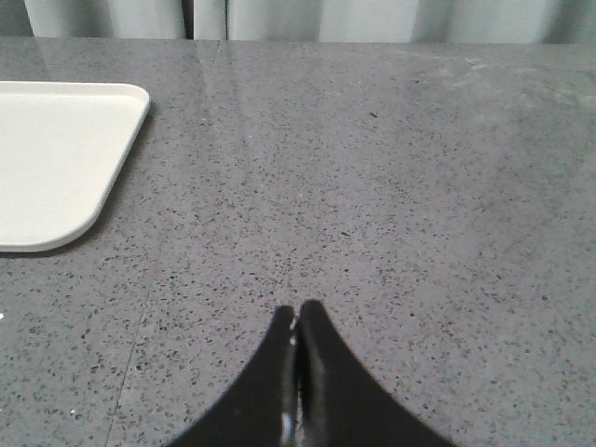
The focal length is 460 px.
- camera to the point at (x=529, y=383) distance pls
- It's about 23 centimetres away.
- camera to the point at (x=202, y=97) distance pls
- It's about 46 centimetres away.
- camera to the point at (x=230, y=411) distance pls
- It's about 7 centimetres away.
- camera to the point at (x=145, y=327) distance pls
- It's about 25 centimetres away.
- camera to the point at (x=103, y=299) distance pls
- It's about 27 centimetres away.
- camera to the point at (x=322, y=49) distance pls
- It's about 57 centimetres away.
